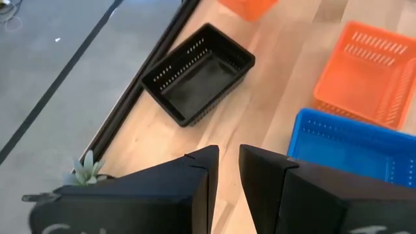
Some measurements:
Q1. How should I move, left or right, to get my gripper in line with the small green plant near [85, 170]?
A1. left

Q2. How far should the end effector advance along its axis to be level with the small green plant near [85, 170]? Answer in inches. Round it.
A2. 5

